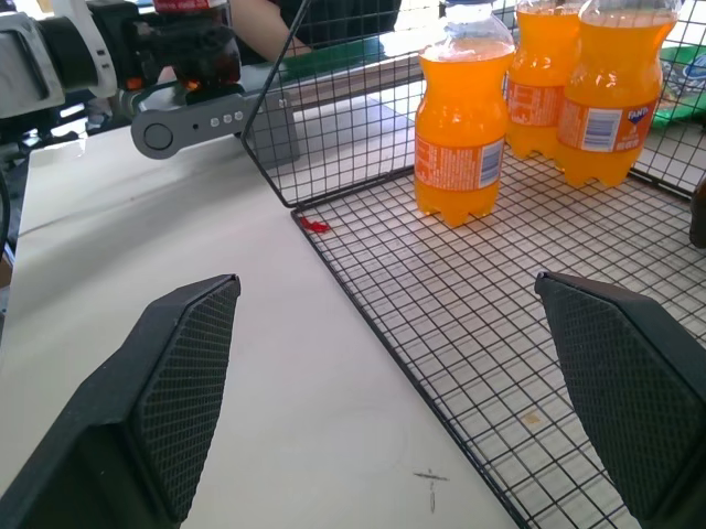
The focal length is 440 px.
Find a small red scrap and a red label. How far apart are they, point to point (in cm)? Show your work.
Small red scrap: at (314, 226), depth ≈ 34.1 cm
Red label: at (587, 127), depth ≈ 31.4 cm
Offset in the image plane ≈ 21.0 cm
Depth offset = 34.1 − 31.4 = 2.7 cm
Straight-line distance = √(offset in the image plane² + depth offset²) = √(21.0² + 2.7²) = 21.2 cm
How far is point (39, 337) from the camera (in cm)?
27.5
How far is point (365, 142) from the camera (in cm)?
44.1
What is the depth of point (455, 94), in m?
0.266
